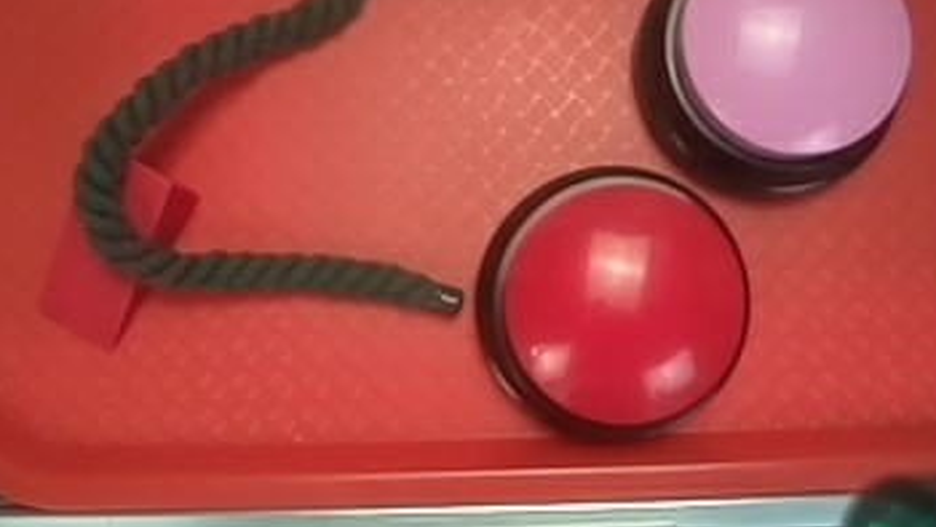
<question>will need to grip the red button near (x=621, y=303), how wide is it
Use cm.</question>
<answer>roughly 8.0cm</answer>
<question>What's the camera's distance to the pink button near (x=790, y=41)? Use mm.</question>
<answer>roughly 259mm</answer>
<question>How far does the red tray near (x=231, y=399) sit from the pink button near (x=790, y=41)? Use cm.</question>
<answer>roughly 20.7cm</answer>
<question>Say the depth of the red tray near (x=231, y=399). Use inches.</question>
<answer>roughly 11.3in</answer>
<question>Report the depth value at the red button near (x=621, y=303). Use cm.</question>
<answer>roughly 25.9cm</answer>
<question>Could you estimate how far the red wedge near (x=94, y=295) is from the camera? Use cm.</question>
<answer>roughly 28.1cm</answer>
